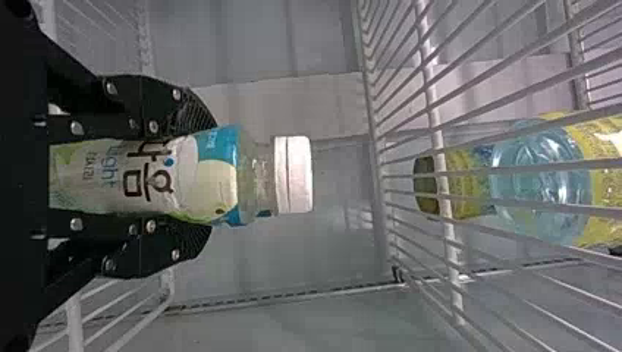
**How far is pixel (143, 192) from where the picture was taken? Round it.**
0.14m from the camera.

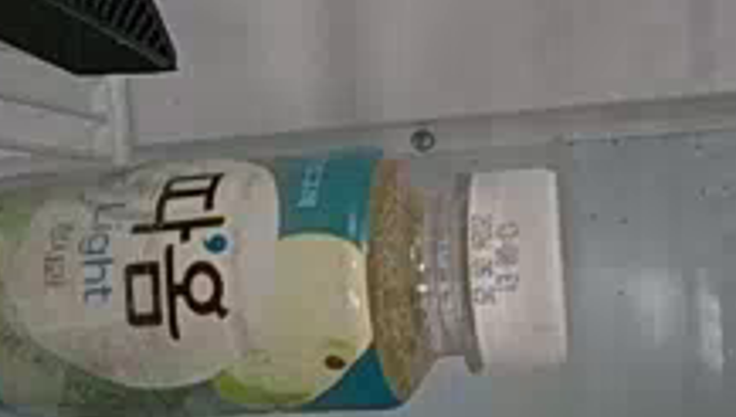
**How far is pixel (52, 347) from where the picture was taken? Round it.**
0.14m from the camera.

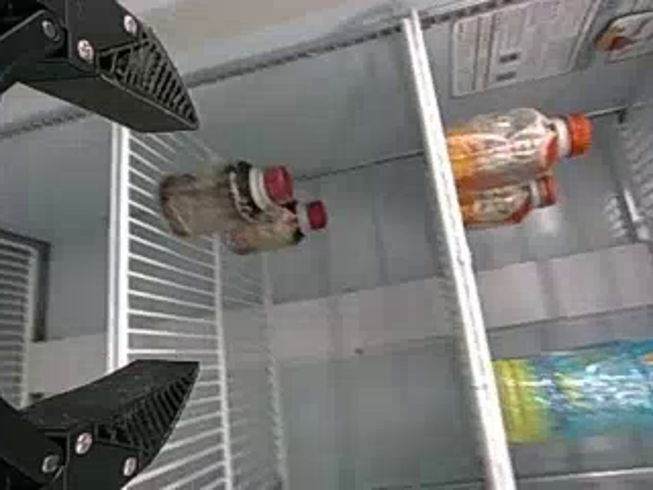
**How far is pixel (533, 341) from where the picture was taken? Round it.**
0.60m from the camera.

